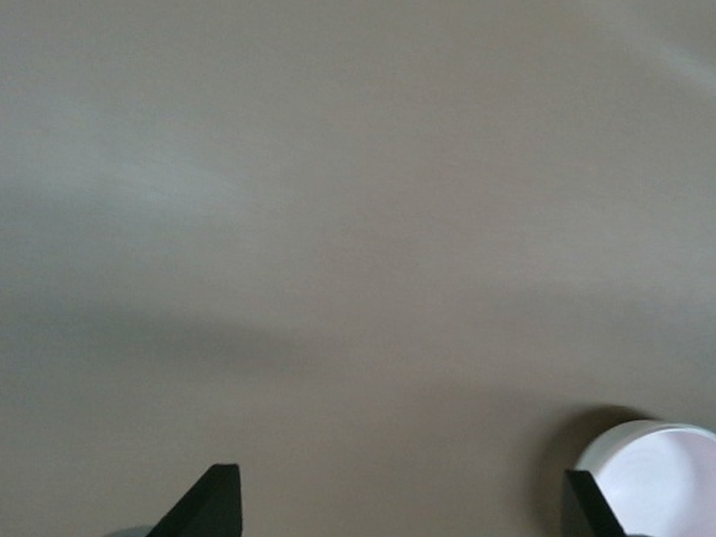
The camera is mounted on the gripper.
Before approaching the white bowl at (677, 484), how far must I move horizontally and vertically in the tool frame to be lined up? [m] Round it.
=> right by 0.17 m, down by 0.08 m
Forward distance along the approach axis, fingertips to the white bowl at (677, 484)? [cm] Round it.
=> 19 cm
